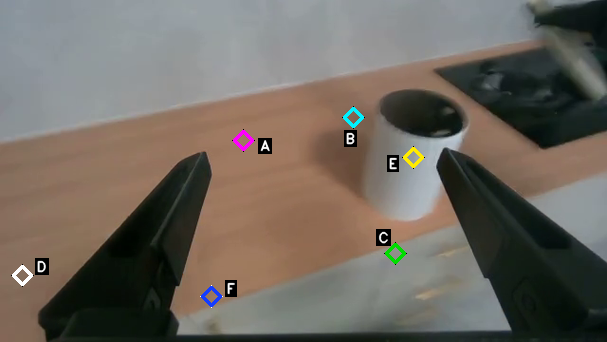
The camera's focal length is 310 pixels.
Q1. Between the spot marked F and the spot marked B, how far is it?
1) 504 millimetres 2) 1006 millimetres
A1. 1

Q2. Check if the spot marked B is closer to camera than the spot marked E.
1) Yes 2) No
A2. 2

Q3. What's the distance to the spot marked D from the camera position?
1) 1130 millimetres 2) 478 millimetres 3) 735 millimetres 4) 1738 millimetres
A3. 2

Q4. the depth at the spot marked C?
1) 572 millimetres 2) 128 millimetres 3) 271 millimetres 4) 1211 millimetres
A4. 1

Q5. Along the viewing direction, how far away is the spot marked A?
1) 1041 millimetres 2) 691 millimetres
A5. 2

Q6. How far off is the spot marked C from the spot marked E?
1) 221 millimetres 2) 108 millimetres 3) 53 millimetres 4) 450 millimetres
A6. 1

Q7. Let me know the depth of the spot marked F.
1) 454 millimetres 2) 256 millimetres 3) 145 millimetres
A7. 1

